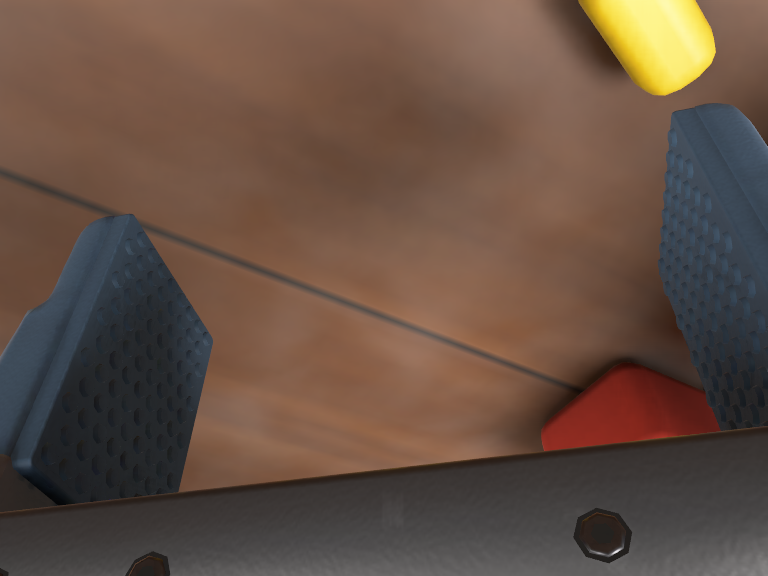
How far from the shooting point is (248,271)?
19.8cm

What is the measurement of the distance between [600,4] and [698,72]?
28 mm

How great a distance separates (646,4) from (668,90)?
22 mm

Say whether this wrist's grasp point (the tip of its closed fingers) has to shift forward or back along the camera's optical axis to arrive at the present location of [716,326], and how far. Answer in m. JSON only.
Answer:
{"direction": "back", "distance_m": 0.028}

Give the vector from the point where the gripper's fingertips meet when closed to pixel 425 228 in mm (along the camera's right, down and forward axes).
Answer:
(7, -8, 60)

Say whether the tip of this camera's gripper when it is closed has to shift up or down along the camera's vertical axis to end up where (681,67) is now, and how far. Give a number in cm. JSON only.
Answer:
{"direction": "up", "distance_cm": 3.7}

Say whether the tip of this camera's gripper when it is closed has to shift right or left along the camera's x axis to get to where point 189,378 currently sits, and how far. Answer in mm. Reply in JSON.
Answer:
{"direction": "left", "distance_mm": 43}

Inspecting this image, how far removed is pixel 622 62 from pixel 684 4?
0.053ft

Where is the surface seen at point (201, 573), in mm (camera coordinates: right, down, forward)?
(-17, 27, 65)

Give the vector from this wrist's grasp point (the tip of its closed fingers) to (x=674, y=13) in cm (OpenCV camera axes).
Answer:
(5.3, -4.6, 0.4)

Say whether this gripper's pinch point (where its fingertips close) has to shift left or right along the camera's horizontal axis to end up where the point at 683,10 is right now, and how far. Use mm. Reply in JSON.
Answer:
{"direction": "right", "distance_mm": 55}

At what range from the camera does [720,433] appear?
6.4 centimetres

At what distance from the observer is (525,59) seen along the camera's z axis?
15.8 cm

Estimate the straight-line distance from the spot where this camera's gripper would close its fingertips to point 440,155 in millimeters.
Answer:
51

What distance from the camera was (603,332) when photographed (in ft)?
0.741

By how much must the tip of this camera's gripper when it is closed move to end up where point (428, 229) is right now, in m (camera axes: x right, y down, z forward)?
(0.008, -0.008, 0.060)

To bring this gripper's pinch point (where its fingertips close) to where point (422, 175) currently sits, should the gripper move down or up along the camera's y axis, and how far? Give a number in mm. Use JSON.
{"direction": "up", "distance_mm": 21}

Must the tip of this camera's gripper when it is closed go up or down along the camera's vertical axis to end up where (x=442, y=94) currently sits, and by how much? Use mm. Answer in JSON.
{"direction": "up", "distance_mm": 38}

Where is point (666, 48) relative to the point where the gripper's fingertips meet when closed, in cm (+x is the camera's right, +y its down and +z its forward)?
(5.3, -4.0, 0.8)

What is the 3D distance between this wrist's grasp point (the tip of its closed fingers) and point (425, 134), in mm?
49
